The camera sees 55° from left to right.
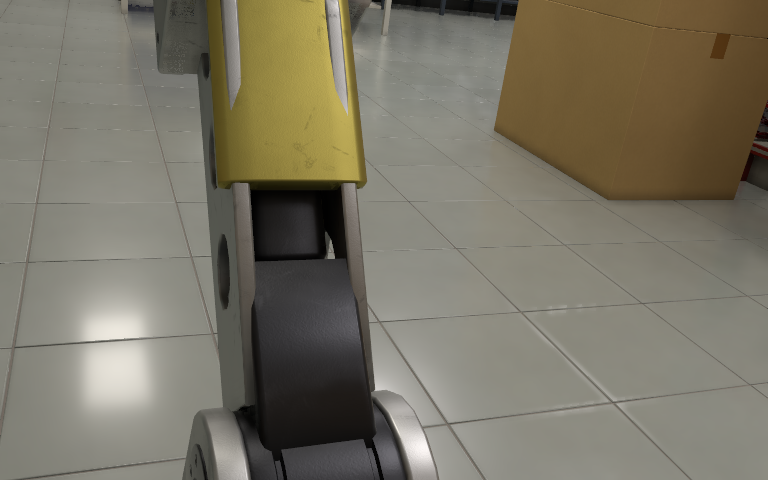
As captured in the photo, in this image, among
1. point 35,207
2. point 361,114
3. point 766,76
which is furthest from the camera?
point 361,114

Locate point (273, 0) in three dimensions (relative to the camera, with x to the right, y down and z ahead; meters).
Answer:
(-0.051, -0.112, 0.340)

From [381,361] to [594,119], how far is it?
4.434 ft

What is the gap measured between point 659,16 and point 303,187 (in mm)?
1939

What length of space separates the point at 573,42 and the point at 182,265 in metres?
1.51

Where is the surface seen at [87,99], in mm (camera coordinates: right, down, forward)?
(-1012, -480, 2494)

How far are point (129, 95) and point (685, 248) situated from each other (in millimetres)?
1917

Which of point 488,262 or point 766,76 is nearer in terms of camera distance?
point 488,262

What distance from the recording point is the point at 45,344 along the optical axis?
1.15 meters

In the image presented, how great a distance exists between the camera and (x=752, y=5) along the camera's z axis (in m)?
2.09

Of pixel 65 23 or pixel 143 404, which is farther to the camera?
pixel 65 23

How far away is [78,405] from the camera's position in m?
1.02

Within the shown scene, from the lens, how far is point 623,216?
209.0 cm

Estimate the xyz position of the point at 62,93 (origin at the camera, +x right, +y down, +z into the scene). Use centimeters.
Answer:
(-111.0, -50.6, 252.2)

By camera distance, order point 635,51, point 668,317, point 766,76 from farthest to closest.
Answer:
point 766,76
point 635,51
point 668,317

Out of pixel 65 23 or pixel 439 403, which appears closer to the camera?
pixel 439 403

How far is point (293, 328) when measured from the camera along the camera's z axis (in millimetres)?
309

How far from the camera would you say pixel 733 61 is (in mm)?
2150

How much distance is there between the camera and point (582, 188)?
2.29 metres

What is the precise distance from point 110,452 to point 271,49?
0.77 metres

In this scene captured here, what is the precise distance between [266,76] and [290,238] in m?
0.07

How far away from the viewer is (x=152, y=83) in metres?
2.83

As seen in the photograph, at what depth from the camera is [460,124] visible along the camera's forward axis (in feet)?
9.40
